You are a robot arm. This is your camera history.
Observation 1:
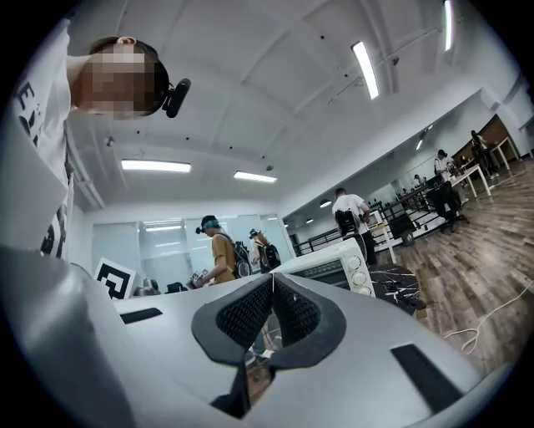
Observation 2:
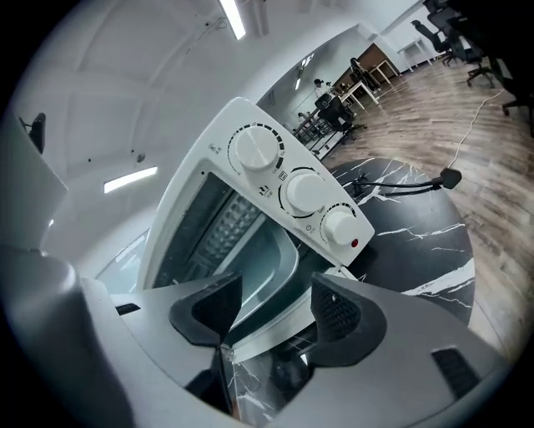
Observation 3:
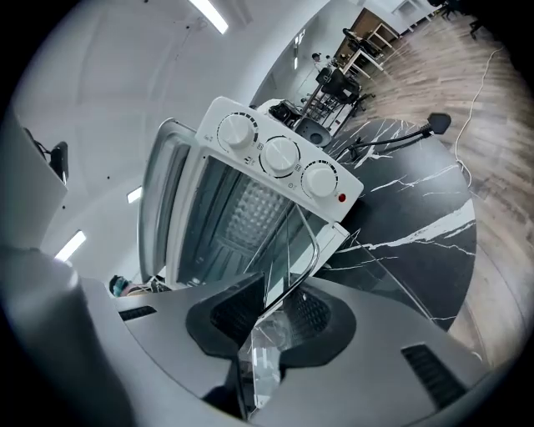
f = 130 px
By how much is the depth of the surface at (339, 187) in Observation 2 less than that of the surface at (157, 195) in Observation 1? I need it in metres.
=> 2.52m
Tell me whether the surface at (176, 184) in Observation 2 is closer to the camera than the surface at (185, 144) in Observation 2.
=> yes
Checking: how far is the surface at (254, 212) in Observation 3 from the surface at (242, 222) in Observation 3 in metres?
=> ~0.06m
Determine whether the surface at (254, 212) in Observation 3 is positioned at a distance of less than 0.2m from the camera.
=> no
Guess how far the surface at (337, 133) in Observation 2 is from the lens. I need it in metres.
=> ~2.67m
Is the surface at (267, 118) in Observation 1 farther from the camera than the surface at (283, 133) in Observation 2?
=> yes
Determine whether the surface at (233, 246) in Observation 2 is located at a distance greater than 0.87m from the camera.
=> no
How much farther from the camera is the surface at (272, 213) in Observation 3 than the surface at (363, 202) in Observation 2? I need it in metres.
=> 0.21m
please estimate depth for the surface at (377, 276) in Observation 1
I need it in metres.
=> ~0.54m
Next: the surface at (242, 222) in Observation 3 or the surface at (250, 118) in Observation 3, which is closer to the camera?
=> the surface at (250, 118) in Observation 3
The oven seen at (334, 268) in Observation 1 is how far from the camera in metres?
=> ~0.63m
